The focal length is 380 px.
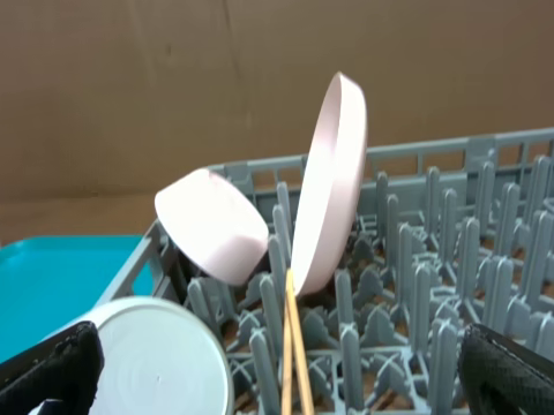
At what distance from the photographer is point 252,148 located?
62.7 centimetres

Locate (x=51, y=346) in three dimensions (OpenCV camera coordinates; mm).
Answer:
(-47, 29, 78)

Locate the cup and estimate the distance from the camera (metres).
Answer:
[161,357], 0.202 metres

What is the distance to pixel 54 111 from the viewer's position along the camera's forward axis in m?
0.660

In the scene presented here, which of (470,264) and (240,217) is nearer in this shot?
(470,264)

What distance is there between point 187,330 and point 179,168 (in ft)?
1.591

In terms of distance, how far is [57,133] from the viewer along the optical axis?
68.2 centimetres

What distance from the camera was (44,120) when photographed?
0.673 meters

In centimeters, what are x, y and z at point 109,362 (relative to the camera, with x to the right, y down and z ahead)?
(-8.3, 7.7, 18.6)

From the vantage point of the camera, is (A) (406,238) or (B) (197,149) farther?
(B) (197,149)

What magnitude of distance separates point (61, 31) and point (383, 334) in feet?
2.103

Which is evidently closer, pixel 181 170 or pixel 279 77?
pixel 279 77

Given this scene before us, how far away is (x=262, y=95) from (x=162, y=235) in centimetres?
31.6

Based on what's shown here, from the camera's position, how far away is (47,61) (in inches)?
24.32

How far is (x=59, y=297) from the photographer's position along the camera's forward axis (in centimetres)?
43.3

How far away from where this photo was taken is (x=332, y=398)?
0.259 m

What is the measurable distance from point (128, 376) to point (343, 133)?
0.614 ft

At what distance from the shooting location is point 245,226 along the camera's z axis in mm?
337
